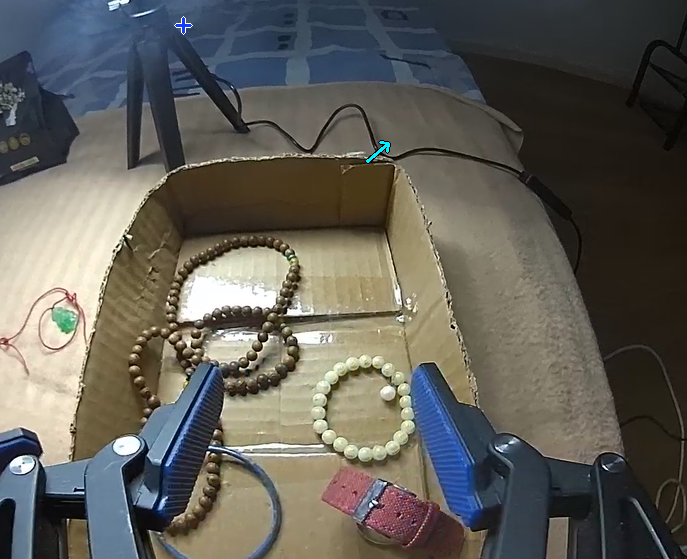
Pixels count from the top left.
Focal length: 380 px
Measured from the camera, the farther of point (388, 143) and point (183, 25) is point (183, 25).
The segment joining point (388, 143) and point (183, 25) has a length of 697 mm.
